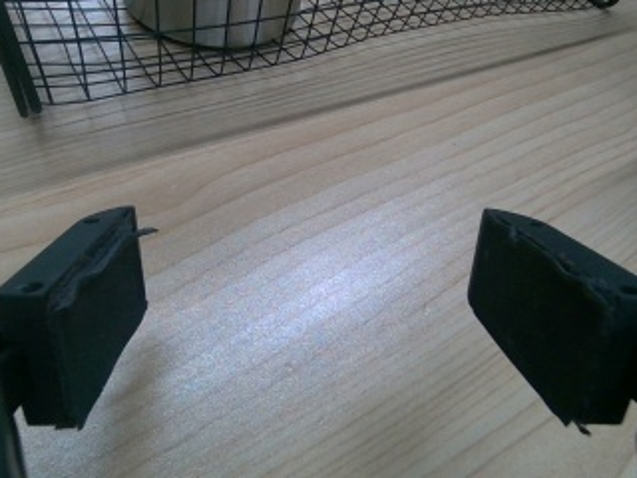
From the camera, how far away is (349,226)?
0.156 metres

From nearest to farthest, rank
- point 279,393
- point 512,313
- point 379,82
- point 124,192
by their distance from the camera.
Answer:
point 512,313 < point 279,393 < point 124,192 < point 379,82

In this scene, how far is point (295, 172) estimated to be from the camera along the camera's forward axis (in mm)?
165

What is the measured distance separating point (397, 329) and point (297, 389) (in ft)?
0.123

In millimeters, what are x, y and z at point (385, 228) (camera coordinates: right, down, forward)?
(24, -4, 159)

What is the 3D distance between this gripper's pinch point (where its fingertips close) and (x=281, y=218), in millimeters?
44

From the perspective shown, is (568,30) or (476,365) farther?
(568,30)

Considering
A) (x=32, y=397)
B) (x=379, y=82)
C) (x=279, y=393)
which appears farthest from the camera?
(x=379, y=82)

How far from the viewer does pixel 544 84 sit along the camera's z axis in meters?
0.240

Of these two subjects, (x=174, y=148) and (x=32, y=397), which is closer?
(x=32, y=397)

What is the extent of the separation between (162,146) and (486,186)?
131 mm

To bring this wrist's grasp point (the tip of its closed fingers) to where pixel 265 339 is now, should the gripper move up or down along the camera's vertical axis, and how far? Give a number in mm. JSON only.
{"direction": "down", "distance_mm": 34}

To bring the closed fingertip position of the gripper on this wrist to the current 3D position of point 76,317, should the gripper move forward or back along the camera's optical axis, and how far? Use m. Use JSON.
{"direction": "back", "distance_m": 0.040}

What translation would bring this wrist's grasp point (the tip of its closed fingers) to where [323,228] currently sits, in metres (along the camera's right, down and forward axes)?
(0.006, 0.001, 0.045)

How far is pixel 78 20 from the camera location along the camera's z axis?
0.605 feet

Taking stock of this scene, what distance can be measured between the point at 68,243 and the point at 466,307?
12.1cm

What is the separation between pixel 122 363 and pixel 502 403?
11.0 centimetres

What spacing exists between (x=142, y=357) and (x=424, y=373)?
8.2 centimetres

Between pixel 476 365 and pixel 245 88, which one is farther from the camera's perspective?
pixel 245 88

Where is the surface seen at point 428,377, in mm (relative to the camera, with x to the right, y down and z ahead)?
(32, 41, 131)

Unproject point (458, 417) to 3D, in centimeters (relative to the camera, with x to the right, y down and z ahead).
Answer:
(4.0, 5.1, 12.6)

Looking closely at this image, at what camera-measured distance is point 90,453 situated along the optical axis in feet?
0.326

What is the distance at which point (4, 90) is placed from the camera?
0.509 ft

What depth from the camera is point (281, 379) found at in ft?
0.395

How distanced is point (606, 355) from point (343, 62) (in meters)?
0.180

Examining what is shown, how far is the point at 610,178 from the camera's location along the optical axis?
0.675ft

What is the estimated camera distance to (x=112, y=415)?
105mm
